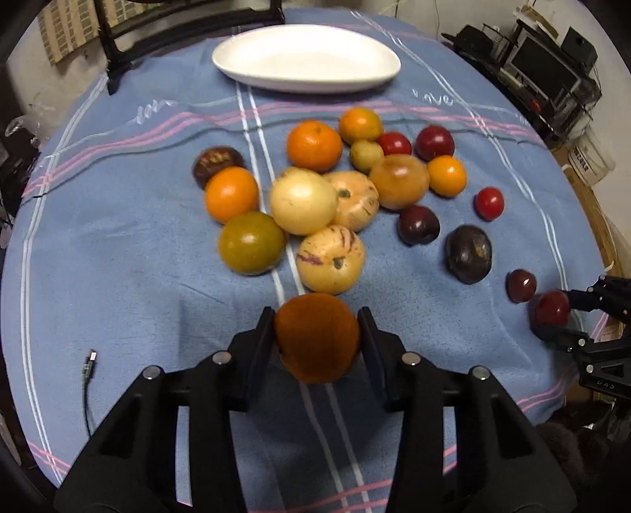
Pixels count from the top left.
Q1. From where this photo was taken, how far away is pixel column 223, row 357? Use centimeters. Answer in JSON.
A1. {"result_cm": 7.5}

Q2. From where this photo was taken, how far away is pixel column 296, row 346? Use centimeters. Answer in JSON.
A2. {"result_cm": 9.8}

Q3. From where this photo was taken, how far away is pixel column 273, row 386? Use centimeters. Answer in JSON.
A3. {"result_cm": 12.1}

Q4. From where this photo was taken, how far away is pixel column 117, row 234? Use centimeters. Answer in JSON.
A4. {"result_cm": 14.9}

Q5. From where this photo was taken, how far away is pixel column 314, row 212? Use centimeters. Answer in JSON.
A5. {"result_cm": 12.3}

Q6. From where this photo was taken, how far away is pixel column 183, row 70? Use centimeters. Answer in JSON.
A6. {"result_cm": 24.8}

